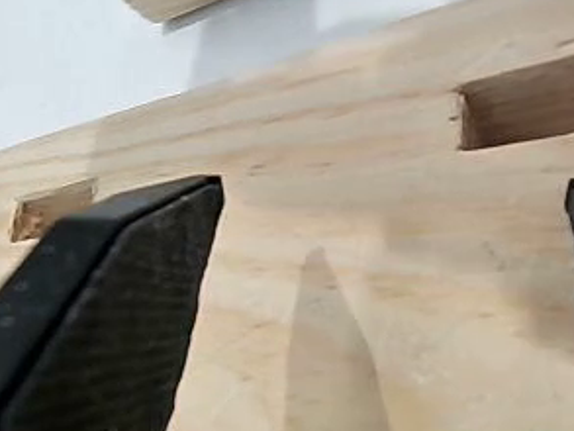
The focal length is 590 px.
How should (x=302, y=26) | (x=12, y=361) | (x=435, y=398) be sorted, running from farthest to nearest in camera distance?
(x=302, y=26) → (x=435, y=398) → (x=12, y=361)

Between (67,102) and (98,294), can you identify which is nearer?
(98,294)

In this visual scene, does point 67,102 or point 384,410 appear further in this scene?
point 67,102

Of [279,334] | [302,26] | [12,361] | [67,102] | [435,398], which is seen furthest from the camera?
[67,102]

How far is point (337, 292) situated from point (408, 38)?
0.06 metres

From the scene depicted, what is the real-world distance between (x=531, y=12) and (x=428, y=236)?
0.160 ft

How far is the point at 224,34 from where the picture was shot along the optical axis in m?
0.20

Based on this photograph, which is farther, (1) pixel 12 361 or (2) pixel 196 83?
(2) pixel 196 83

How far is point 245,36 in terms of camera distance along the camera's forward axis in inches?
7.48

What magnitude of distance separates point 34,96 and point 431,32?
17.8 cm

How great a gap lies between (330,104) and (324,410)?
0.07 metres

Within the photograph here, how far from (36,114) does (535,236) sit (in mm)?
204

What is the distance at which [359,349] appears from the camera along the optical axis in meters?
0.12

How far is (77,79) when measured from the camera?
0.24 metres

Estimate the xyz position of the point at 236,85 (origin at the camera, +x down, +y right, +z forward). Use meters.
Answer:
(-0.034, -0.013, 0.158)

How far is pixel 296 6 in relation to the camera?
179 millimetres

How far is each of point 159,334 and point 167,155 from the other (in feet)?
0.30

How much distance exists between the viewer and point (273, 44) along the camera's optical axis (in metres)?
0.18

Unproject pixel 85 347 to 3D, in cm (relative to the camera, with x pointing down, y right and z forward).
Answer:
(1.3, -2.0, 6.7)

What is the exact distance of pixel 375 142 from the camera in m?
0.13

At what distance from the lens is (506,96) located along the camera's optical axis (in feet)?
0.37

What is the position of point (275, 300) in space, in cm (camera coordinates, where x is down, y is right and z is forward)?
(1.8, -0.2, 13.3)

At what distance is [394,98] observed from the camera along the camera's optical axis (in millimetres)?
125
